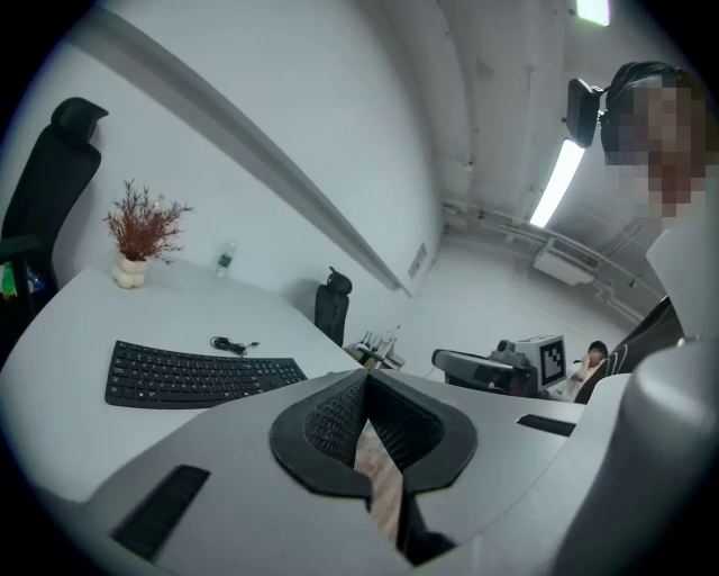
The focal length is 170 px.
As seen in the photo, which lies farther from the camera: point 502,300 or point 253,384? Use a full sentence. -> As for point 502,300 and point 253,384, the farther away is point 502,300.
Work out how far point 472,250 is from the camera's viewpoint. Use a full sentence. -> As far as I can tell, point 472,250 is 292 centimetres from the camera.
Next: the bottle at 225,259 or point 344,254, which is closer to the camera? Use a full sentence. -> Looking at the bottle at 225,259 and point 344,254, the camera sits closer to the bottle at 225,259.
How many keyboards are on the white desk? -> There is one keyboard on the desk.
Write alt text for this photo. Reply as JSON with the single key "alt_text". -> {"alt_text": "Fisheye view past a gripper's black jaws toward a white-walled office with a desk and chairs"}
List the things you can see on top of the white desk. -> keyboard, coiled black cable, clear bottle, white vase with reddish-brown branches
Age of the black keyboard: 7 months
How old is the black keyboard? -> 7 months
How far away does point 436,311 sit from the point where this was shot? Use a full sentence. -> From the viewpoint of this photo, point 436,311 is 294 centimetres away.
